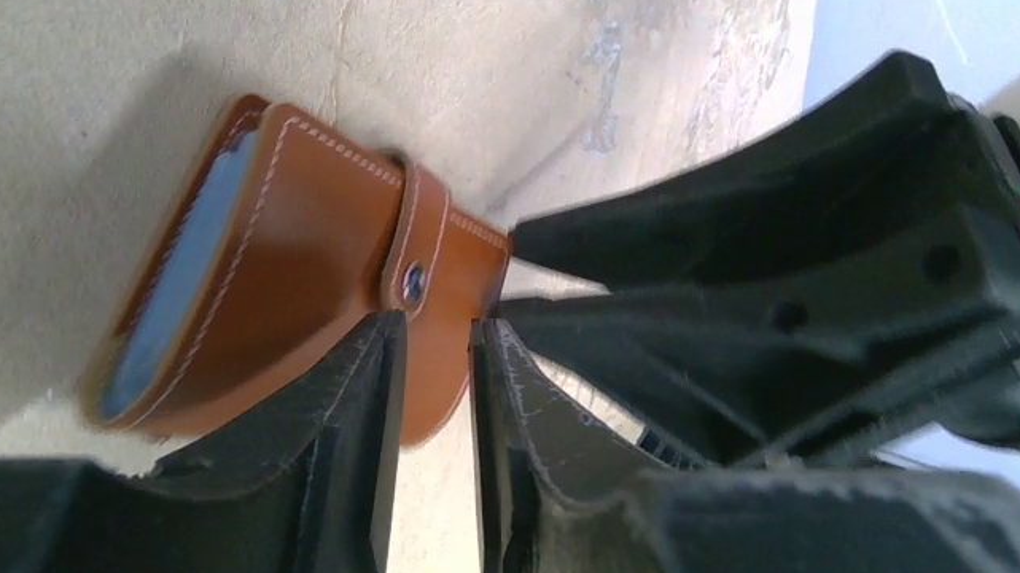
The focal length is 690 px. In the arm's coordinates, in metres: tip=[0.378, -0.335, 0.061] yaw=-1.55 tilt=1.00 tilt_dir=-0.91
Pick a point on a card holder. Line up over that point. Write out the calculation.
Card holder: at (315, 234)
Going straight down, the gripper lands at: (368, 300)
Offset right in the image ≈ -0.014 m
Offset up in the image ≈ 0.019 m
Image right, in the arm's axes = (cos(yaw), sin(yaw)) = (cos(-1.55), sin(-1.55)) = (0.021, -1.000)
Image up, in the arm's axes = (-sin(yaw), cos(yaw)) = (1.000, 0.021)
Move = offset right · image right + offset up · image up = -0.014 · (0.021, -1.000) + 0.019 · (1.000, 0.021) = (0.019, 0.014) m
New position = tip + move = (0.378, -0.335) + (0.019, 0.014) = (0.397, -0.321) m
Distance to move = √(0.019² + 0.014²) = 0.024 m
Lined up before moving (within 0.02 m)? 0.024 ≥ 0.02, so no
